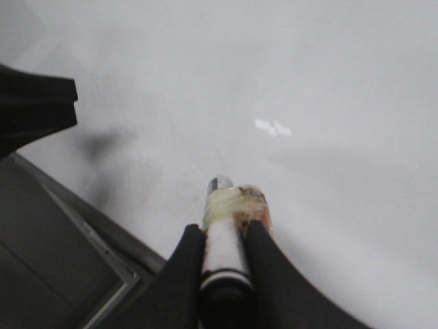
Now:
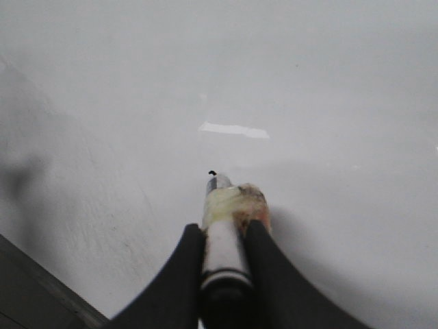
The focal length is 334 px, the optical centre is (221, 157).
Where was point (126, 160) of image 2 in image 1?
[202, 130]
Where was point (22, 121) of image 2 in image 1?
[102, 92]
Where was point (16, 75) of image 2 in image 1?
[99, 52]
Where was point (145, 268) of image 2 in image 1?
hidden
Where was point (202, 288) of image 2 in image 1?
on the gripper
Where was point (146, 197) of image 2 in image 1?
[217, 162]
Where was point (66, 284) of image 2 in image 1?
[131, 232]
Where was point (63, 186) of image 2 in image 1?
[138, 149]
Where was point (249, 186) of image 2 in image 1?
moved
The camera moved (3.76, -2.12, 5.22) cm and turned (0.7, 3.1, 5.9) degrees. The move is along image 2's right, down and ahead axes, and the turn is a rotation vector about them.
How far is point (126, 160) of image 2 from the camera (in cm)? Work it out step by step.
In image 1: (202, 130)
Lens distortion: small
Corrected for the turn = (202, 130) rotated by (-0.7, -3.1, -5.9) degrees = (181, 137)
Shift in x = 181 − 126 = 55 px
Pixels from centre = 181 − 221 = -40 px
Depth = (focal length × move right − pixels from centre × move ahead) ÷ shift = (334 × 3.76 − (-40) × 5.22) ÷ 55 = (1255.84 − (-208.8)) ÷ 55 = 1464.64 ÷ 55 = 26.6 cm
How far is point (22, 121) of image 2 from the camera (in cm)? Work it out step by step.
In image 1: (102, 92)
Lens distortion: small
Corrected for the turn = (102, 92) rotated by (-0.7, -3.1, -5.9) degrees = (75, 109)
Shift in x = 75 − 22 = 53 px
Pixels from centre = 75 − 221 = -146 px
Depth = (focal length × move right − pixels from centre × move ahead) ÷ shift = (334 × 3.76 − (-146) × 5.22) ÷ 53 = (1255.84 − (-762.12)) ÷ 53 = 2017.96 ÷ 53 = 38.1 cm
